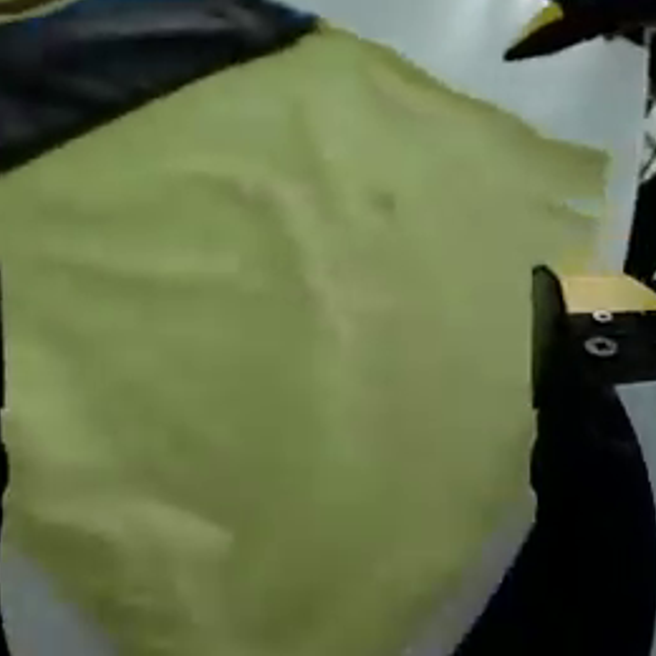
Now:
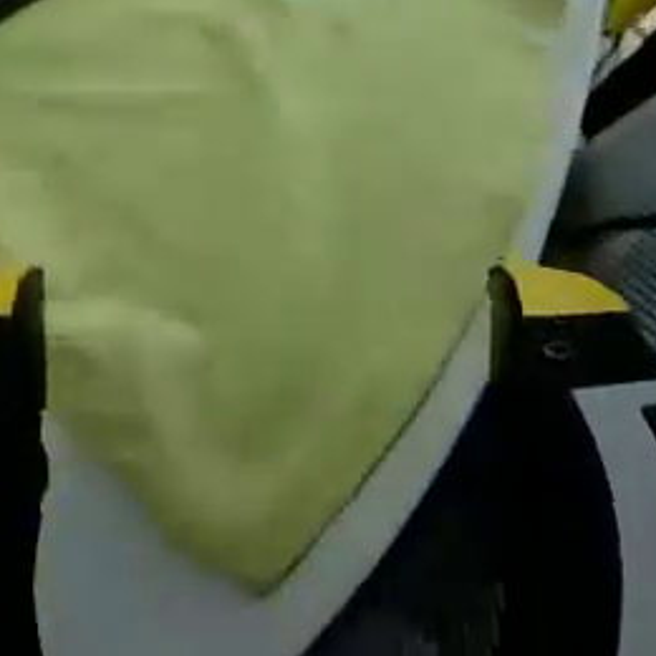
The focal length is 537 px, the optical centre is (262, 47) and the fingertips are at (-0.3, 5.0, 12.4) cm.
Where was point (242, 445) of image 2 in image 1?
[265, 635]
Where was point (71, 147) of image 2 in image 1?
[97, 325]
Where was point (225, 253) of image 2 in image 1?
[255, 456]
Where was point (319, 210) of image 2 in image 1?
[352, 414]
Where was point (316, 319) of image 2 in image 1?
[344, 521]
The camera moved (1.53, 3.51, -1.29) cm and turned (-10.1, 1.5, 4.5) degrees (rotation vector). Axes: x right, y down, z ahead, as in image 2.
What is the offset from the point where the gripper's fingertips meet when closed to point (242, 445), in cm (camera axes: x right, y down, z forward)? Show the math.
Match in image 1: (265, 635)
Lens distortion: too large to triangulate
Estimated depth ≈ 11.3 cm
Right of the camera ≈ -0.5 cm
Down from the camera ≈ 10.5 cm
From the fingertips = (right, down, depth) − fingertips = (-0.5, 10.5, 11.3) − (-0.3, 5.0, 12.4) = (-0.2, 5.5, -1.1) cm
Is that point where the fingertips would close? no
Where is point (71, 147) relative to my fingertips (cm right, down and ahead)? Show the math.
Match in image 1: (97, 325)
Lens distortion: too large to triangulate
Estimated depth ≈ 18.6 cm
Right of the camera ≈ -7.0 cm
Down from the camera ≈ 3.7 cm
From the fingertips = (right, down, depth) − fingertips = (-7.0, 3.7, 18.6) − (-0.3, 5.0, 12.4) = (-6.7, -1.3, 6.2) cm
Is that point where the fingertips would close? no
